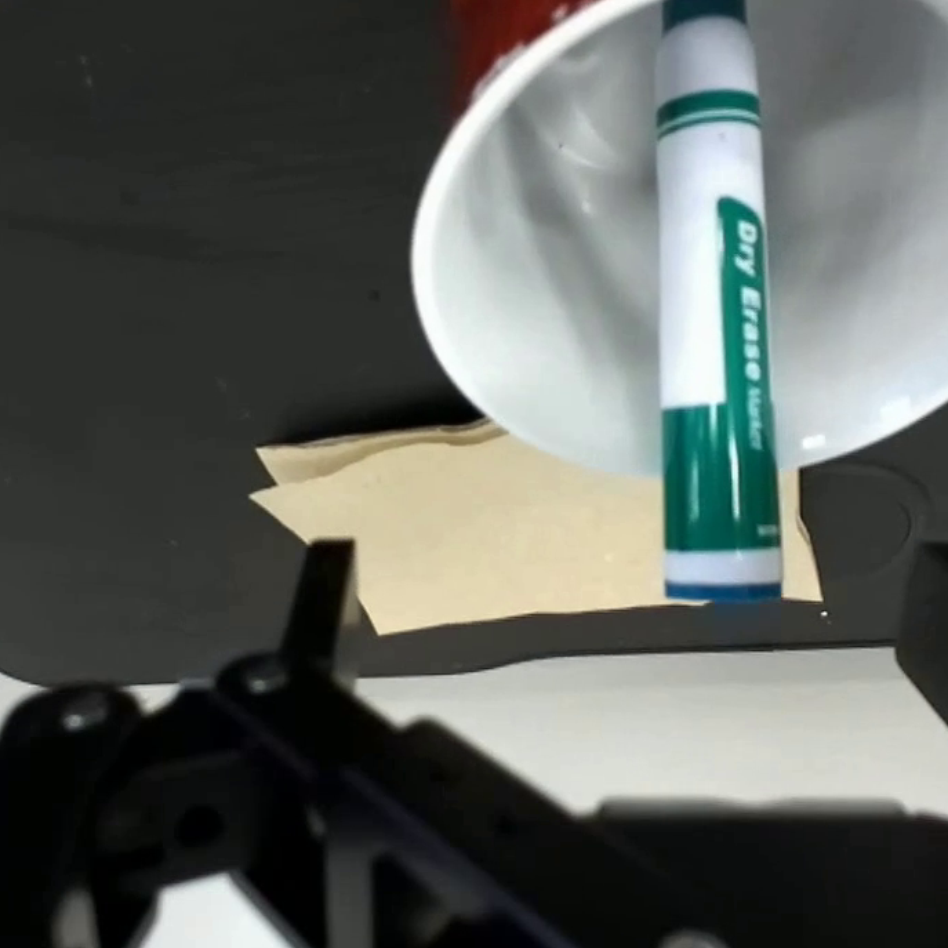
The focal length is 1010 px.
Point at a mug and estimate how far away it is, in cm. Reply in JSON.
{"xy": [878, 304], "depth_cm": 16.8}
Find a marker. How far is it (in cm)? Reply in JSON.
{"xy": [719, 445], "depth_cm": 14.8}
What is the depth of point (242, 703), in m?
0.110
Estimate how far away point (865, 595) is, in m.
0.353
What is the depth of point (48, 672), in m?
0.433
